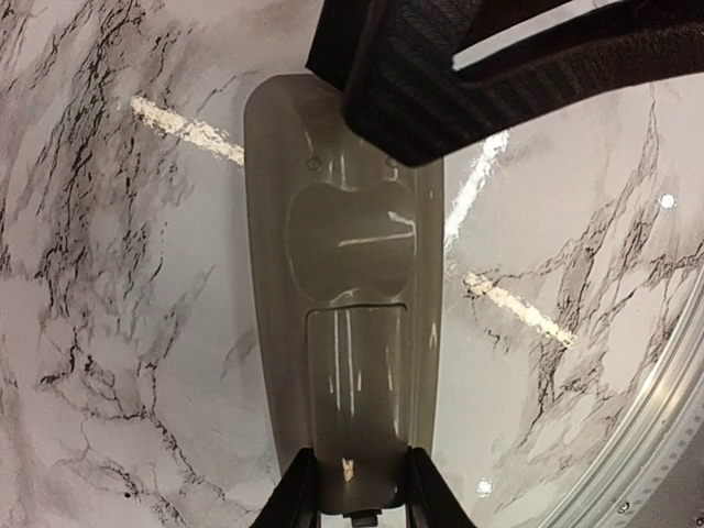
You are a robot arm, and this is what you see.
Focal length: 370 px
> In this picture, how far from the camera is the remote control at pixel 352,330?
Maybe 3.2 inches.
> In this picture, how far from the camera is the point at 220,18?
Maybe 3.2 inches.
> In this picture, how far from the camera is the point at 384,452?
Maybe 3.3 inches.
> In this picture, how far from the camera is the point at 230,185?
Maybe 3.7 inches.
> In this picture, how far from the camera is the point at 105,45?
Maybe 3.0 inches.
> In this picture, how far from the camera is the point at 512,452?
Maybe 5.5 inches.
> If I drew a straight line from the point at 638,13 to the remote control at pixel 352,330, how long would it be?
It's about 3.2 inches.
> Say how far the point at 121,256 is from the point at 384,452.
approx 3.5 inches
